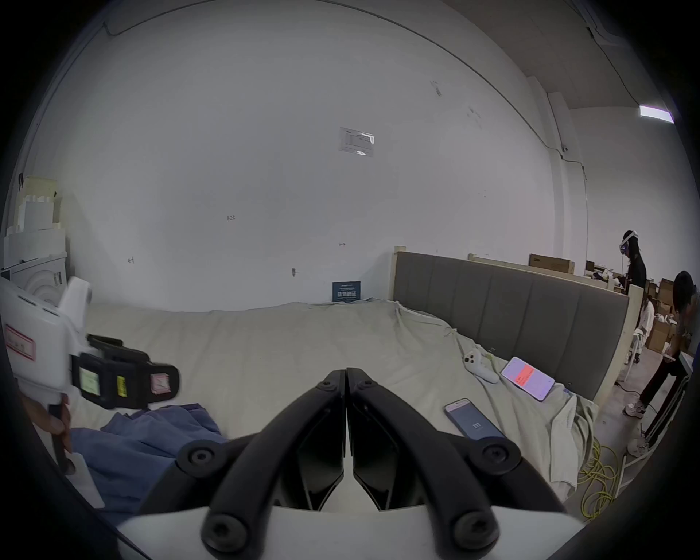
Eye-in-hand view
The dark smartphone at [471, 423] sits 326mm from the camera.
